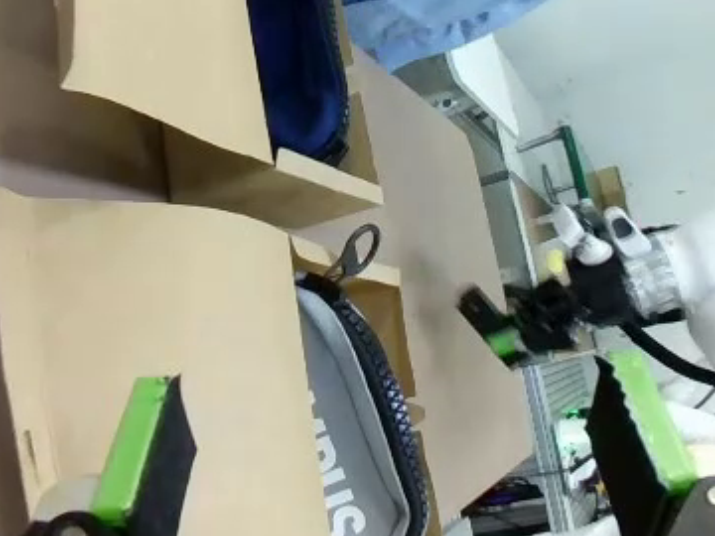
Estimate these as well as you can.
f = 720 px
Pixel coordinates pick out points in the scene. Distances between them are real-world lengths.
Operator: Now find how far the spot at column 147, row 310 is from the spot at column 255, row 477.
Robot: 103 millimeters
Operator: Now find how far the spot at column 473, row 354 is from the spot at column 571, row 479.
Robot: 1429 millimeters
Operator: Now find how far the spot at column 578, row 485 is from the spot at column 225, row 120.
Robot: 2186 millimeters
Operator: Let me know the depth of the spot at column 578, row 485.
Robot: 2260 millimeters
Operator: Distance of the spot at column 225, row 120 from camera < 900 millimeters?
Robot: yes
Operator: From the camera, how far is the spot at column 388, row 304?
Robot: 612 millimeters
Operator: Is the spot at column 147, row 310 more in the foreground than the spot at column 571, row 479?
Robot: yes
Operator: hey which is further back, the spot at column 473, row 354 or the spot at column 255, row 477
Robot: the spot at column 473, row 354
